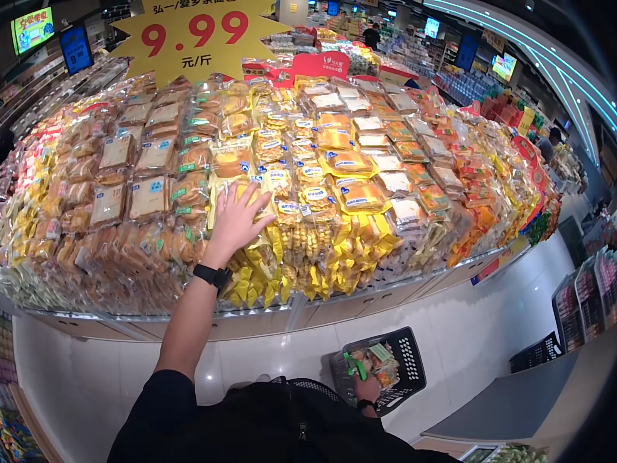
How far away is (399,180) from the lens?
656 millimetres

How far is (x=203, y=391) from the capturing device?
1.082 m

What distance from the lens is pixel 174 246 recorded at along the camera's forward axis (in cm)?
51.0

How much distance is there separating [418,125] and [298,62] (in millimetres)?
581

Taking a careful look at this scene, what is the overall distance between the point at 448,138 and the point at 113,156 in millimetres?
1273

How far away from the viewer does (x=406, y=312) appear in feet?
5.257

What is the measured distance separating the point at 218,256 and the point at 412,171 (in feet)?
2.166

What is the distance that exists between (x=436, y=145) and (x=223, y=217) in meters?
0.774

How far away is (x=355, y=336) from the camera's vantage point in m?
1.510

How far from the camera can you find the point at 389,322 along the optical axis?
1.565 m

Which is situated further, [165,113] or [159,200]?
[165,113]

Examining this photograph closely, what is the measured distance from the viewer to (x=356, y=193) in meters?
0.597

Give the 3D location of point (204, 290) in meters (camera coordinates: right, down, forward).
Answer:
(-0.182, 0.106, 0.382)

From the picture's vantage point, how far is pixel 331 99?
735mm

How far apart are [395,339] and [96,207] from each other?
4.946 ft

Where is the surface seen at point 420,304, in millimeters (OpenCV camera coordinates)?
(889, 561, 1647)

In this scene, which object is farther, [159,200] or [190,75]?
[190,75]

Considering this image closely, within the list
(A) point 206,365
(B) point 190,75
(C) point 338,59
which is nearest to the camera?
(B) point 190,75

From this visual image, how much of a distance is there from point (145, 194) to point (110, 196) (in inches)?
4.90

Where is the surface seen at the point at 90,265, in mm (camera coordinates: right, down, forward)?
(-564, 93, 421)

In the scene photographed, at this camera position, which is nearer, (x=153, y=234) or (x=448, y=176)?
(x=153, y=234)

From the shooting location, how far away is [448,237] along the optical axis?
749 millimetres

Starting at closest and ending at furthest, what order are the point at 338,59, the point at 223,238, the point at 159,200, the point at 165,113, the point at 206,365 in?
the point at 223,238 < the point at 159,200 < the point at 165,113 < the point at 338,59 < the point at 206,365
